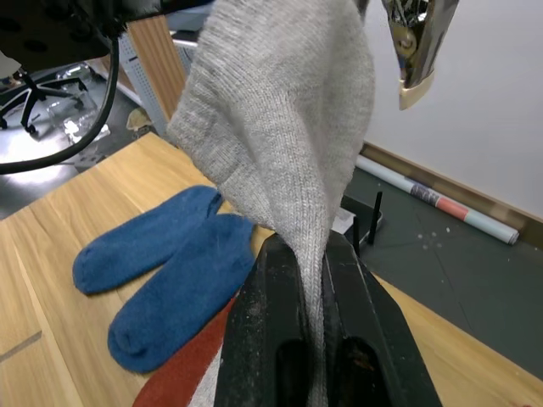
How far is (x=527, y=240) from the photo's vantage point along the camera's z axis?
38.46 inches

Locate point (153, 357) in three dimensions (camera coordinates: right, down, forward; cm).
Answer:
(-9.5, 12.6, 26.3)

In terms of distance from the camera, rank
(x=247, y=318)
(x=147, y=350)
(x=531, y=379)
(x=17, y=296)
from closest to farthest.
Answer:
(x=247, y=318), (x=531, y=379), (x=147, y=350), (x=17, y=296)

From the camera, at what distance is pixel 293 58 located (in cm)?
8.3

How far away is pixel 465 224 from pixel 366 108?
1111 mm

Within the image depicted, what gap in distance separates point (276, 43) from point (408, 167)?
120.6cm

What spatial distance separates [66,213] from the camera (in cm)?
43.9

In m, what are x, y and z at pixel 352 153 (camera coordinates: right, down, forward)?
(0.026, -0.015, 0.108)

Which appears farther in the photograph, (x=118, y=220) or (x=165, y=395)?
(x=118, y=220)

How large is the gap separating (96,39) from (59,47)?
0.040 feet

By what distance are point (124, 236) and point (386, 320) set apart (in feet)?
1.204

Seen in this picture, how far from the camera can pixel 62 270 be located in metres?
0.367

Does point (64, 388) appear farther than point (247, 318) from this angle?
Yes

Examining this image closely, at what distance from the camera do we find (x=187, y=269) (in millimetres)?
323

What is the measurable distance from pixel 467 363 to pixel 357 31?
23.0 centimetres

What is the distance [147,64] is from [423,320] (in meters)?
0.403

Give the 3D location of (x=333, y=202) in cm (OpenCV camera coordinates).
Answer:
(1.8, 0.0, 9.8)

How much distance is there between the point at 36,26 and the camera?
0.096m

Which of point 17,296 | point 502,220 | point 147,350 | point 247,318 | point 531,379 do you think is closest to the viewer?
point 247,318

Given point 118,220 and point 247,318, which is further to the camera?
point 118,220

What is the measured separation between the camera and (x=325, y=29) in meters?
0.088

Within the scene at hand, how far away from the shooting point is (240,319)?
63mm

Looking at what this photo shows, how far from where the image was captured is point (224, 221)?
35.8cm
